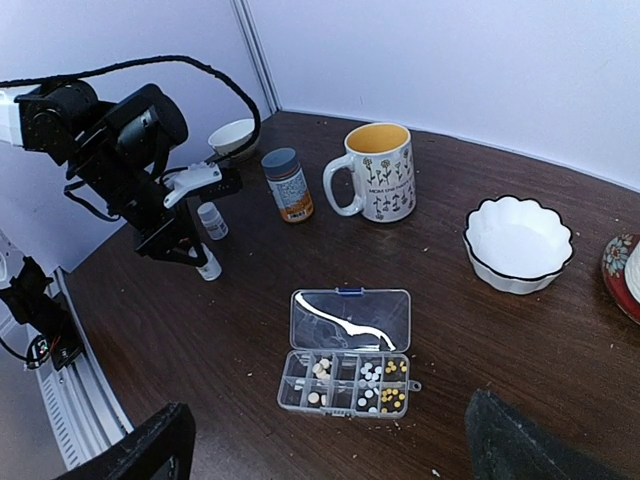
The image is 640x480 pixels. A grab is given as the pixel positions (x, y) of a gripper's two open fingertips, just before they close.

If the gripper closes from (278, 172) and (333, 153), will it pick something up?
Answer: No

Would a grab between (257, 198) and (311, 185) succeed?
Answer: No

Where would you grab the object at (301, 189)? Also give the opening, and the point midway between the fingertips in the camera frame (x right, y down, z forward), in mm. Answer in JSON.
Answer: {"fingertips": [[261, 183], [307, 166]], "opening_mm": 71, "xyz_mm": [-58, -92, 489]}

